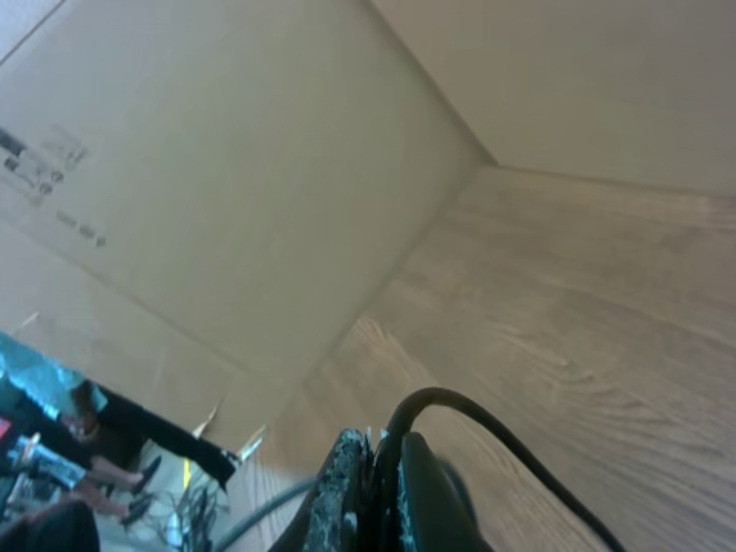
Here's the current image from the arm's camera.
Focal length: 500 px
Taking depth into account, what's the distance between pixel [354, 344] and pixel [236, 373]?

22.6cm.

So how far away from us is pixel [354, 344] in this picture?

93.4cm.

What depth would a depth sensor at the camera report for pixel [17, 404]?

250.6cm.

